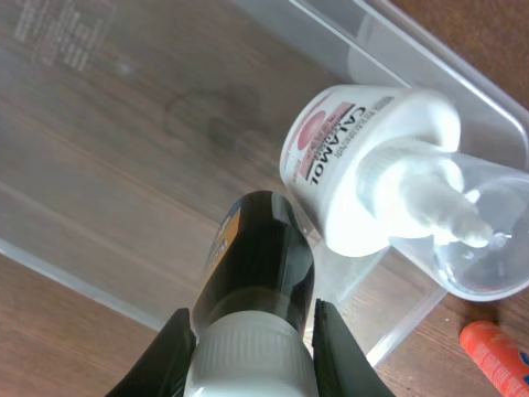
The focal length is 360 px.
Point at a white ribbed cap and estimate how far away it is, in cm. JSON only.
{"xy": [251, 360], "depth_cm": 7.1}
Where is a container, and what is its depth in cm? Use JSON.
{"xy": [73, 132], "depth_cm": 21.1}
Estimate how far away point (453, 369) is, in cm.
26.3
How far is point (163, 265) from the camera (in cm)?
23.8
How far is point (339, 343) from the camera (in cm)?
7.2
